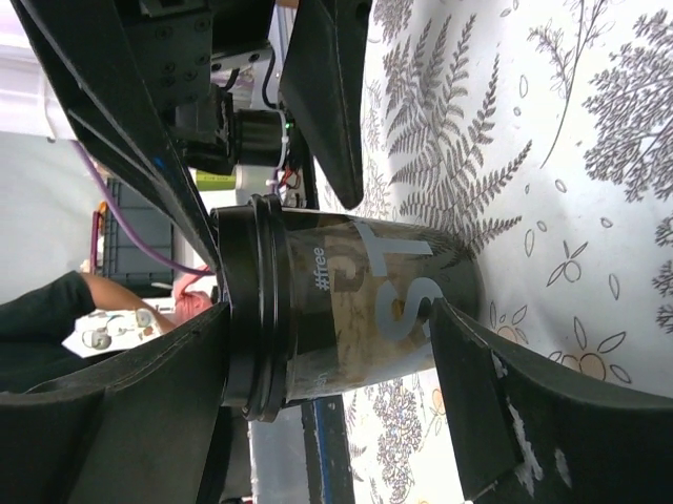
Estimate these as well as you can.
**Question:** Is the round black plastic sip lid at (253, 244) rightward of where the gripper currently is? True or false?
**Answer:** false

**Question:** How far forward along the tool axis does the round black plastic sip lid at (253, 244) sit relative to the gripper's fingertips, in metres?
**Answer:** 0.015 metres

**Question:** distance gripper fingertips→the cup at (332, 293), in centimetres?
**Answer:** 0.6 centimetres

